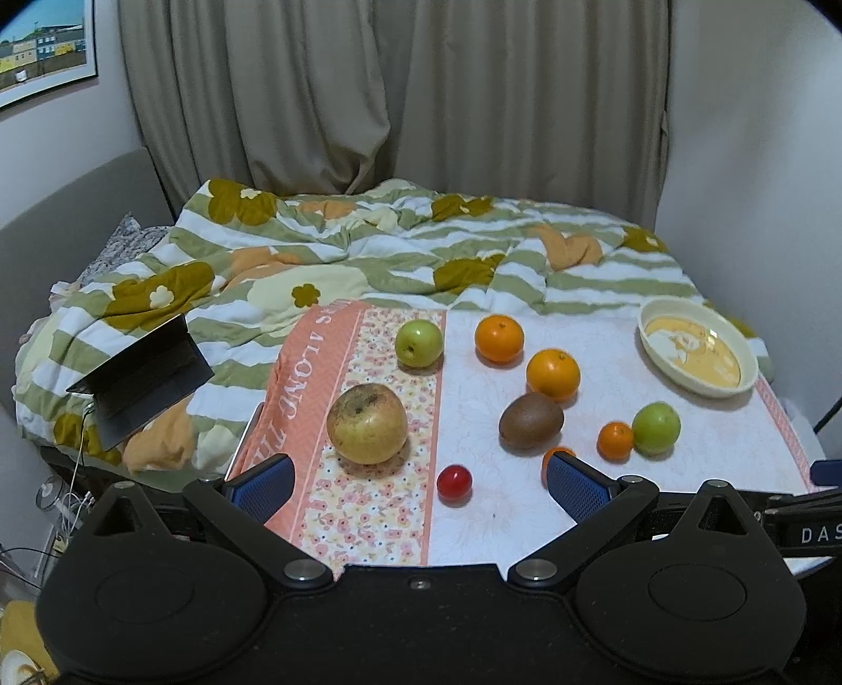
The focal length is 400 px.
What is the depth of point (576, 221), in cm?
122.6
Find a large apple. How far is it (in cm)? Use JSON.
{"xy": [367, 419], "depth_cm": 32.0}
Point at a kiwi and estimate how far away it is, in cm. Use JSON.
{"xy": [533, 417], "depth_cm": 34.8}
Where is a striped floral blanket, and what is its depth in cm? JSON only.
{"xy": [247, 260], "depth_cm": 94.7}
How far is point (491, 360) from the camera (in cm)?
44.4
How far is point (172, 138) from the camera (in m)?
1.185
